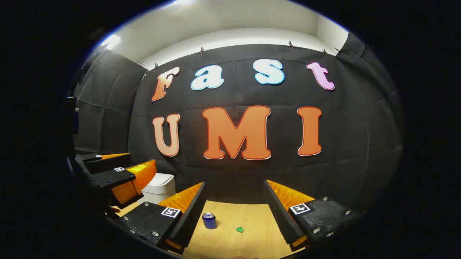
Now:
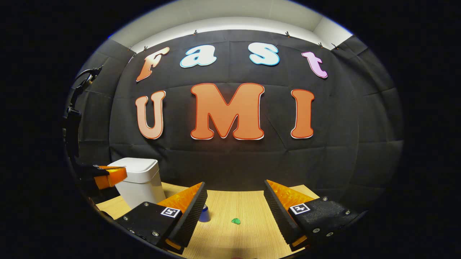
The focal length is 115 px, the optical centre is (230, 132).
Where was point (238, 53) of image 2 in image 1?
[244, 73]
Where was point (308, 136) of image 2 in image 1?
[315, 153]
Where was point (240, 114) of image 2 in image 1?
[247, 137]
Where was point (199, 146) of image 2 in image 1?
[211, 164]
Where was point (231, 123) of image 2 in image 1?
[239, 145]
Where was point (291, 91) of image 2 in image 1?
[298, 110]
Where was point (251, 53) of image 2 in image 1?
[256, 72]
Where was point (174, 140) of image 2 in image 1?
[189, 158]
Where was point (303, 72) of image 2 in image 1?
[309, 86]
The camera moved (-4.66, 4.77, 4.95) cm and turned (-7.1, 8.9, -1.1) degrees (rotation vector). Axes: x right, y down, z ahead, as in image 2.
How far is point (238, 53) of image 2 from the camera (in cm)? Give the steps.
Same point in image 1: (244, 73)
Lens distortion: too large to triangulate
Depth by eye ≈ 53.1 cm
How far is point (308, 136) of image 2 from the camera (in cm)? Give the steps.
Same point in image 1: (315, 153)
Lens distortion: too large to triangulate
Depth by eye ≈ 55.6 cm
